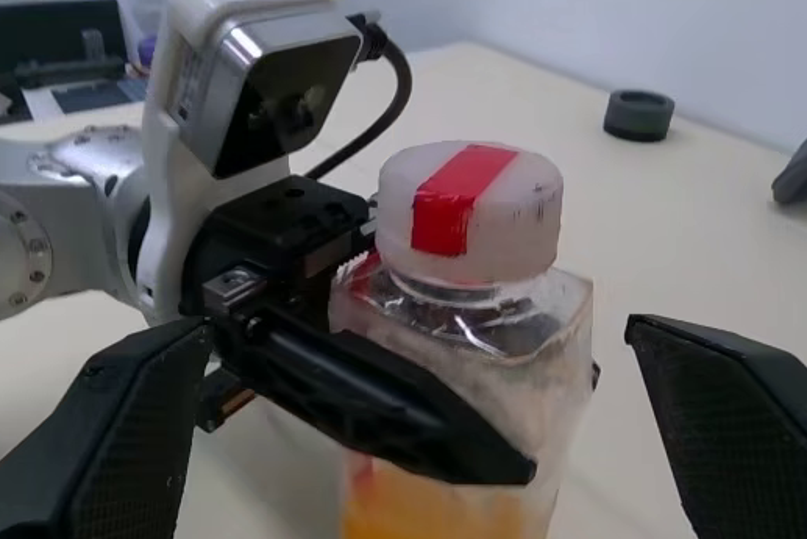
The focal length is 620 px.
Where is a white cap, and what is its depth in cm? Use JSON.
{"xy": [469, 210], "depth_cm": 11.3}
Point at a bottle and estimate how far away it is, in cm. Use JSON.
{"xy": [458, 291], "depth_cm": 12.4}
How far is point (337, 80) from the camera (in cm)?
16.6
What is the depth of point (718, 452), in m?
0.078
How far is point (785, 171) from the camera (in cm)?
46.3
